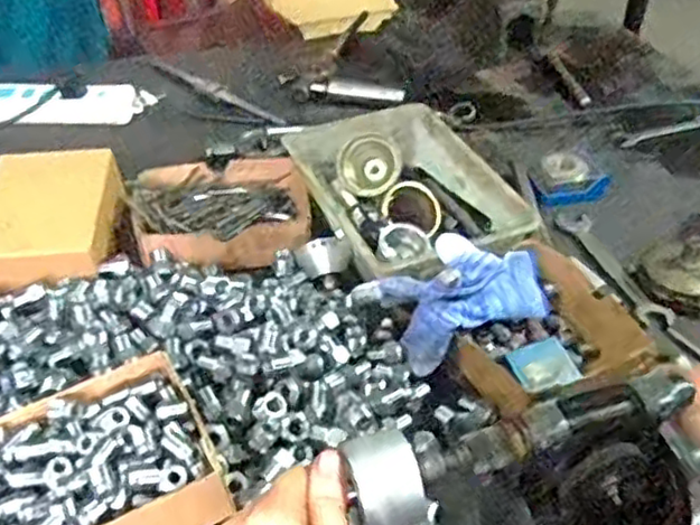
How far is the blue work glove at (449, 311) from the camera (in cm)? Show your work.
Endpoints: (352, 292), (551, 310)
Real size: about 16.7 cm
Apparent size = sqrt((551 - 352)^2 + (310 - 292)^2) = 200 px
Focal length: about 750 px
Distance from the camera = focal length * real size / apparent size = 750 * 16.7 / 200 = 62.6 cm
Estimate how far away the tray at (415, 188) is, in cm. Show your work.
Endpoints: (283, 137), (538, 228)
Real size: about 27.5 cm
Apparent size = sqrt((538 - 283)^2 + (228 - 137)^2) = 271 px
Distance from the camera = focal length * real size / apparent size = 750 * 27.5 / 271 = 76.1 cm
